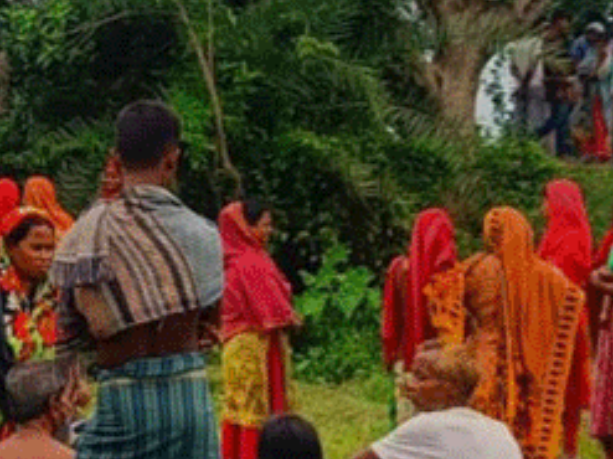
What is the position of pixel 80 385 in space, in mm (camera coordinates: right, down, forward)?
(-692, 479, 7358)

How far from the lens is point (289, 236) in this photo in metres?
17.4

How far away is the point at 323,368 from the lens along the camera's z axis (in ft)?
51.3

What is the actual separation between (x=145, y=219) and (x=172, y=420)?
517mm

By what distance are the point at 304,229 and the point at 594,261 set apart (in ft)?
19.2

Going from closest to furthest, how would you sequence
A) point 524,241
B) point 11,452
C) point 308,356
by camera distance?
point 11,452 < point 524,241 < point 308,356

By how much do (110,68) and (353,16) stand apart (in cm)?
192

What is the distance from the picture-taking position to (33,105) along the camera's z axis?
18412 millimetres

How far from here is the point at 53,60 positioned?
1811cm

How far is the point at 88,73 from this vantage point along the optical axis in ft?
60.0

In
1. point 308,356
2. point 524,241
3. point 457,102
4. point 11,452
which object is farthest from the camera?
point 457,102

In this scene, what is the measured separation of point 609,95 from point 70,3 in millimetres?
5314

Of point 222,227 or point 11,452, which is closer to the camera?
point 11,452

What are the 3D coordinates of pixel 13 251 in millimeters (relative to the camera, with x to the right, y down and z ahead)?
(-1102, 84, 9026)

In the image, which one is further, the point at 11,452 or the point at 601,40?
the point at 601,40

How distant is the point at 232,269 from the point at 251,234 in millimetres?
201

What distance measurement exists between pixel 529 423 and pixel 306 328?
578 cm

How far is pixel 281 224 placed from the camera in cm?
1744

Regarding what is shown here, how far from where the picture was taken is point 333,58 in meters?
17.6

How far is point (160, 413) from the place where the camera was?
6.10m

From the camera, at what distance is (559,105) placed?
2156 centimetres

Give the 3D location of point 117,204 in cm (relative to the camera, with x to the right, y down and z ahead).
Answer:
(-49, -6, 619)

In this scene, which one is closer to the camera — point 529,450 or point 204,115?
point 529,450
